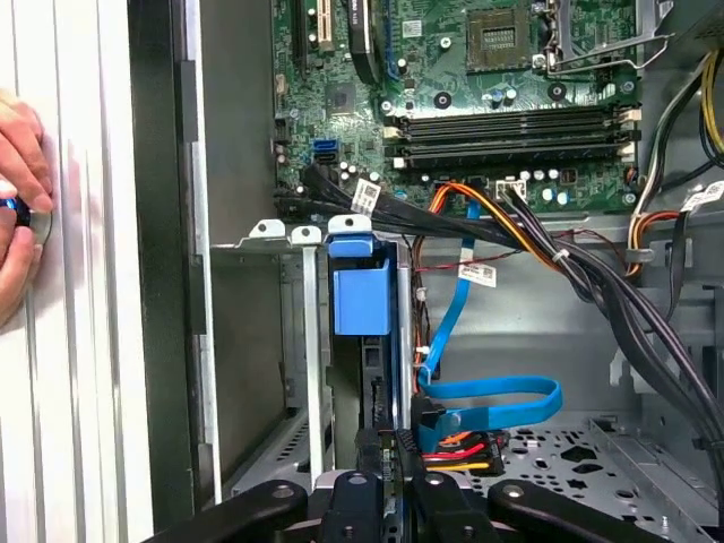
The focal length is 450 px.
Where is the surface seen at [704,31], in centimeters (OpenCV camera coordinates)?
(19.5, -14.0, 25.1)

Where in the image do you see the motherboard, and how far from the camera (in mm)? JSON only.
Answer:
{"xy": [487, 102], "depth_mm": 306}

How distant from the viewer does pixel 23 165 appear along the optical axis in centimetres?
35.1

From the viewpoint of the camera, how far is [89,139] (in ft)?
1.226

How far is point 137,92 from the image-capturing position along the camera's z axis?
0.174 meters

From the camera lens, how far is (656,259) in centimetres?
26.9

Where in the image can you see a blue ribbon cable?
(487, 390)

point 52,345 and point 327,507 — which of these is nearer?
point 327,507

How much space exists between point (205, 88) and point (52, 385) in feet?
1.078

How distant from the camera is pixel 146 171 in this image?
17.4cm

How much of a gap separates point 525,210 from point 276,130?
0.180 meters

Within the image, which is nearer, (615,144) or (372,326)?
(372,326)

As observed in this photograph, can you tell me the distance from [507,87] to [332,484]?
0.285 metres

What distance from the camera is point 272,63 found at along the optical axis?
12.71 inches

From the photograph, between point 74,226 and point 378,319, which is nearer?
point 378,319

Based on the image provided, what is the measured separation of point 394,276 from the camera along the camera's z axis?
0.193 m

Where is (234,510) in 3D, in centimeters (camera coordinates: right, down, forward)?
(-2.7, 5.0, 9.6)

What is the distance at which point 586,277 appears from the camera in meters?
0.244

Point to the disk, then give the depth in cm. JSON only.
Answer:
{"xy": [362, 289], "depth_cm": 18.1}

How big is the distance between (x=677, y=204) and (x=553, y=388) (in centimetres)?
19.3
